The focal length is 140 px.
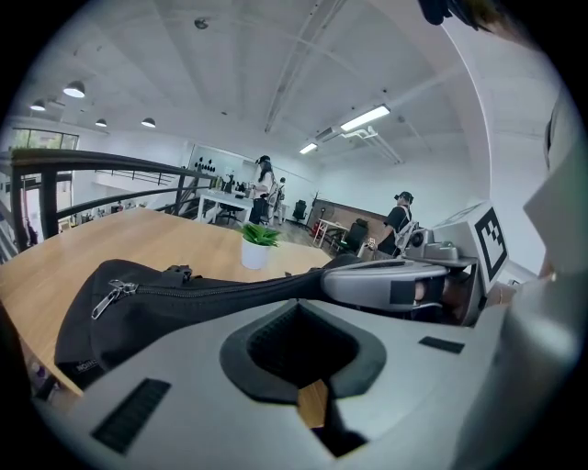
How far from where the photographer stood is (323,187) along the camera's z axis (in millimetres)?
5345

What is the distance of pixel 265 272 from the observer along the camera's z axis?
1.517ft

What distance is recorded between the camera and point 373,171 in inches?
130.21

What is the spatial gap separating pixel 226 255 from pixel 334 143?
4.78 metres

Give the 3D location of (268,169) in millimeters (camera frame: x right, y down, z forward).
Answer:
(-415, -1022, 2081)

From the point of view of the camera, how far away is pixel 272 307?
0.09 metres

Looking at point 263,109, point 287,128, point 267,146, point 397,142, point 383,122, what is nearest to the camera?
point 383,122

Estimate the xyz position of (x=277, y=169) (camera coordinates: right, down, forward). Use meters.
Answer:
(-0.685, -2.605, 5.328)

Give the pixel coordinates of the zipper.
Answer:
(211,288)

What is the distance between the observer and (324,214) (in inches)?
200.91

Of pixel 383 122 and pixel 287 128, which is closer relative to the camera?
pixel 383 122

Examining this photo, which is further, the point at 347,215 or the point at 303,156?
the point at 303,156

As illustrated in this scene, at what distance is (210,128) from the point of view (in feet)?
13.84

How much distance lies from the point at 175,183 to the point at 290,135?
4290mm

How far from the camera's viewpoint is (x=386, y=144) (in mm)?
2219

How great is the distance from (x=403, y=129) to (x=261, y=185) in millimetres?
3086

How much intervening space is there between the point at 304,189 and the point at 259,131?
3035mm

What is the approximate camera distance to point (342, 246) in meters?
3.41
